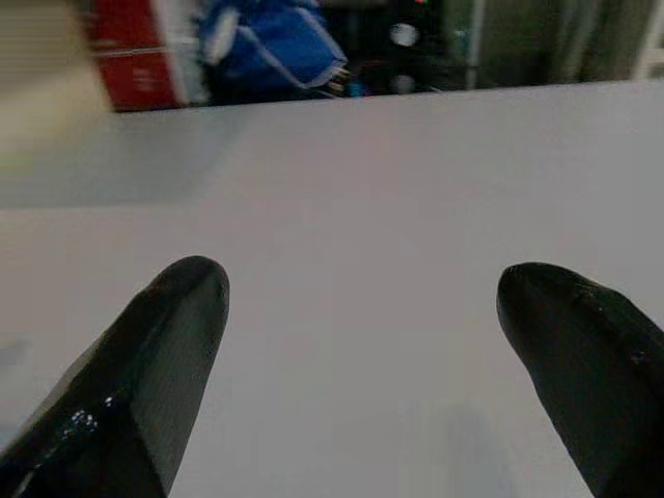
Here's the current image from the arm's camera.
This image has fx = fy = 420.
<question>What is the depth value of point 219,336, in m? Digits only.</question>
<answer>0.101</answer>
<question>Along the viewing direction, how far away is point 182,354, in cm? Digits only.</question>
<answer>7.5</answer>
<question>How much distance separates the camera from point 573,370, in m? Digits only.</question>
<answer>0.077</answer>
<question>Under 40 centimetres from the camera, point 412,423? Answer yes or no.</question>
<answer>yes</answer>
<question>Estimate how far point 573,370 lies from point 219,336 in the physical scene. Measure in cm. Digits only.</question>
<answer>7.5</answer>
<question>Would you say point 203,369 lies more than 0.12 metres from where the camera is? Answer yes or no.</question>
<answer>no</answer>
